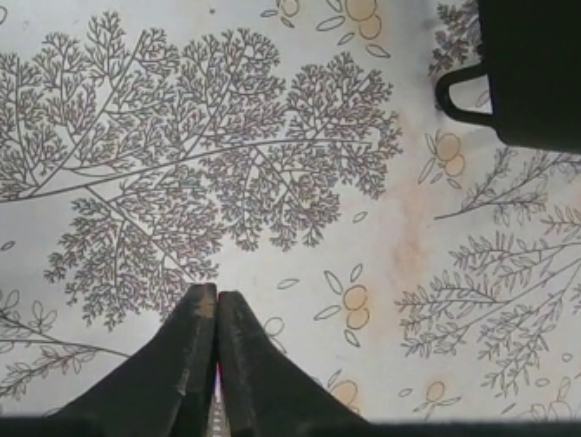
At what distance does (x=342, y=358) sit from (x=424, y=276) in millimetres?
42

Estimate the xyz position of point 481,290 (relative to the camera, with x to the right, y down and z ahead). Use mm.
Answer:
(71, 27, 265)

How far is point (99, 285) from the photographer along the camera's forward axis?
7.55 inches

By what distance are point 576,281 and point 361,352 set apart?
0.344ft

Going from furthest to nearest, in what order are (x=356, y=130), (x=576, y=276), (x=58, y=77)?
(x=576, y=276) > (x=356, y=130) > (x=58, y=77)

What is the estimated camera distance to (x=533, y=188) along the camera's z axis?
0.266 metres

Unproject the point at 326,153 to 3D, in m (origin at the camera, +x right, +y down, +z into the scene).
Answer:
(0.011, -0.021, 0.218)

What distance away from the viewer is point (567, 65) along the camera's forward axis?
0.595ft

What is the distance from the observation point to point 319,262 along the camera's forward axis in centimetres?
22.7

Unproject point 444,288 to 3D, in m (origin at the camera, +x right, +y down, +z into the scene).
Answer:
(0.056, 0.026, 0.256)

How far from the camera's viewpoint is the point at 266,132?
0.677 ft

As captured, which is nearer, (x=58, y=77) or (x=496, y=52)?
(x=58, y=77)

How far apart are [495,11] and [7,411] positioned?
0.179 meters

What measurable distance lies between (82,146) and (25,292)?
43 mm

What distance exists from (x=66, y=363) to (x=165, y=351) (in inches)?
4.06

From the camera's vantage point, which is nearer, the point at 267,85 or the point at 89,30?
the point at 89,30

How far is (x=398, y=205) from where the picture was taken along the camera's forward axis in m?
0.237

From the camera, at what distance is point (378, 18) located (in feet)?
0.710

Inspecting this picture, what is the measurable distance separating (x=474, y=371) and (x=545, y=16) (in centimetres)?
14.5

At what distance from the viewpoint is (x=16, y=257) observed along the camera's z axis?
178 millimetres

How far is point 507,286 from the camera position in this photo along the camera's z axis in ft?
0.890

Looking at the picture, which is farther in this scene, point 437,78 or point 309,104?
point 437,78

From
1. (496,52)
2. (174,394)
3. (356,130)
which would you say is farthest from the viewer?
(356,130)
